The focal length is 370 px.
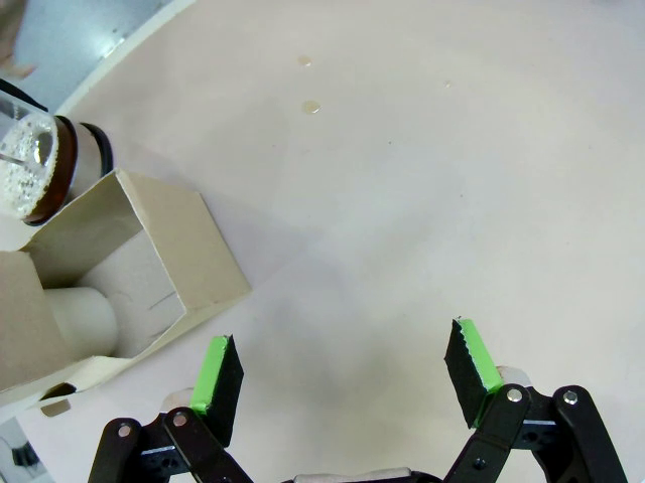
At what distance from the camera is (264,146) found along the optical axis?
0.252m

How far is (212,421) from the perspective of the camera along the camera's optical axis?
99 mm

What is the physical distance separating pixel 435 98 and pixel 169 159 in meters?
0.204

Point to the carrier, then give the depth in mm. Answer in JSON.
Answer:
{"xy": [171, 251], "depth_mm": 170}

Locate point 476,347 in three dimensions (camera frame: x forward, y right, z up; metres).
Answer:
(0.113, 0.052, -0.034)

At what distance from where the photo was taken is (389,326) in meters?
0.233

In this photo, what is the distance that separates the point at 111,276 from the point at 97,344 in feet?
0.202

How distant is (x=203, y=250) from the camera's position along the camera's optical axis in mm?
206

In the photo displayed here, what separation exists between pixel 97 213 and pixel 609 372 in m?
0.379

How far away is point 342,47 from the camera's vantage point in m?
0.248

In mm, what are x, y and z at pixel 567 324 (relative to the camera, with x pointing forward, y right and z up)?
(214, 174, -55)

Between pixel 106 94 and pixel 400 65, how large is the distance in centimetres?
26.1

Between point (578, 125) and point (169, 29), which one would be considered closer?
point (578, 125)

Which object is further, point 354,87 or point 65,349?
point 354,87

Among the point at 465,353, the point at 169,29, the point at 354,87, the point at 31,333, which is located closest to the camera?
the point at 465,353

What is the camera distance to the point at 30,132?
16.5 cm

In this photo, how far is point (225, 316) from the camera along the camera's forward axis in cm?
24.8

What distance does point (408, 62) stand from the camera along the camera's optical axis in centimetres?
24.0
